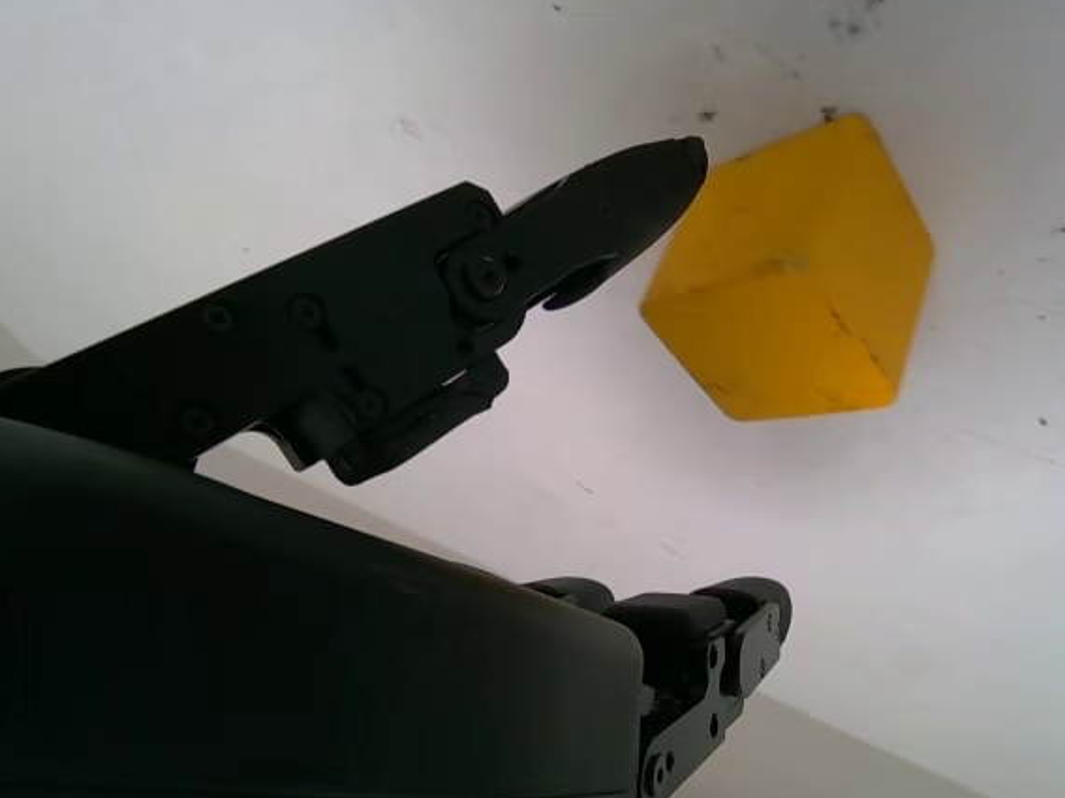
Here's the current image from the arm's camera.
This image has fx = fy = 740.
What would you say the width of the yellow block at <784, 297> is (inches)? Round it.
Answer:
It's about 3 inches across.
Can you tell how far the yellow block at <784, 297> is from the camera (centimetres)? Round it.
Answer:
It's about 15 centimetres away.
